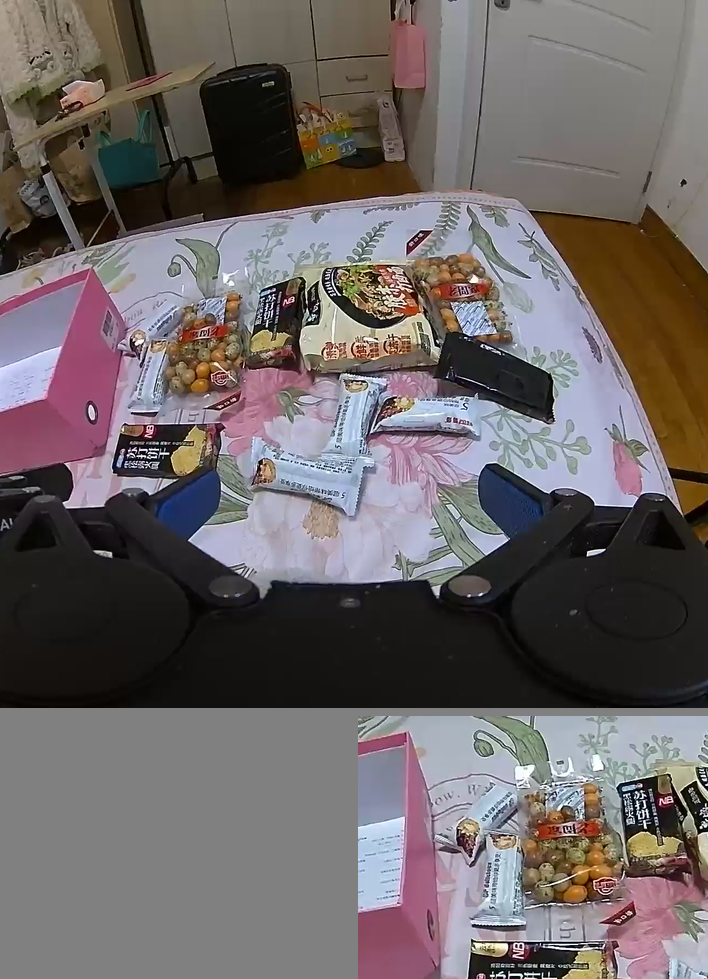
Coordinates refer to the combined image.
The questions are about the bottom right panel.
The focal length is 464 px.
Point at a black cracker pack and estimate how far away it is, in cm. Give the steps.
Position in the image: (543, 974)
Endpoints: (468, 973), (616, 976)
Apparent size = sqrt((616 - 468)**2 + (976 - 973)**2) = 148 px
True size ~ 11.8 cm
Distance = focal length * true size / apparent size = 464 * 11.8 / 148 = 37.0 cm
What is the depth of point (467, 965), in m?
0.388
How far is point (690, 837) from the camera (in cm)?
41.4
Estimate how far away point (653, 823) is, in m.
0.429
